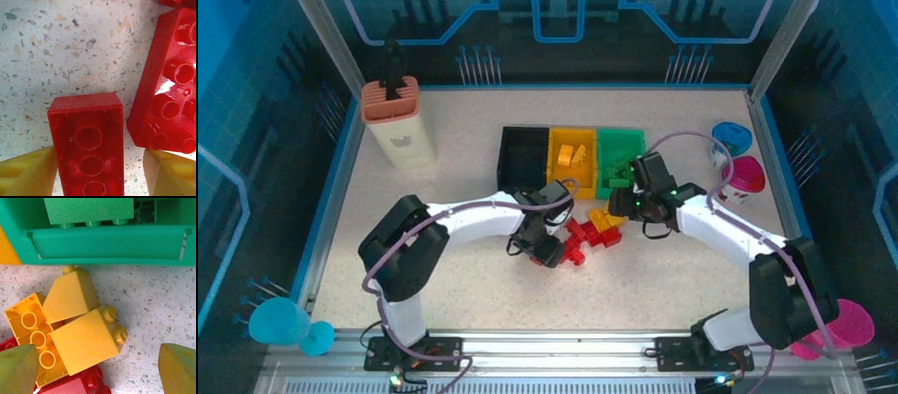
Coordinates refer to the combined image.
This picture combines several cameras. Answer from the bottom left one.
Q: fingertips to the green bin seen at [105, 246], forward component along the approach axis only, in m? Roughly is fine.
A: Approx. 0.06 metres.
